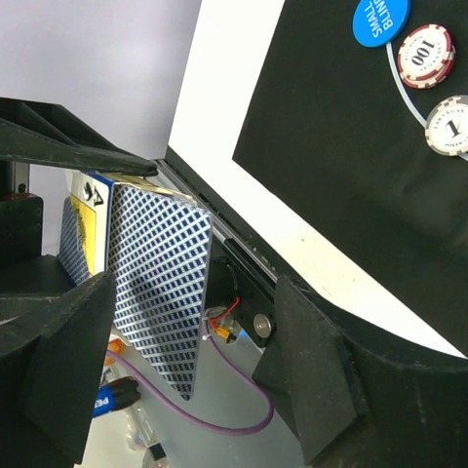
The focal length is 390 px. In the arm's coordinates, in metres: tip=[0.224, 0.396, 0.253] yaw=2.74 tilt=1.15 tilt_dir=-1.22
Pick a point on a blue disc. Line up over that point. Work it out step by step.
Blue disc: pixel (378, 19)
Where the gripper would land: (195, 280)
Offset right in the picture ≈ -0.084 m, after correcting for the viewing angle (in raw pixels, the point is right of the landing spot)
Offset up in the picture ≈ 0.176 m
Picture right, in the arm's axes = (cos(yaw), sin(yaw)) = (cos(2.74), sin(2.74)) = (-0.920, 0.391)
Picture up, in the arm's axes = (-sin(yaw), cos(yaw)) = (-0.391, -0.920)
Move = offset right × picture right + offset up × picture up = -0.084 × (-0.920, 0.391) + 0.176 × (-0.391, -0.920) = (0.008, -0.195) m
Target = tip + move = (0.224, 0.396) + (0.008, -0.195) = (0.232, 0.201) m
Distance to move = √(0.008² + (-0.195)²) = 0.195 m
Already lined up (within 0.02 m)? 0.195 ≥ 0.02, so no
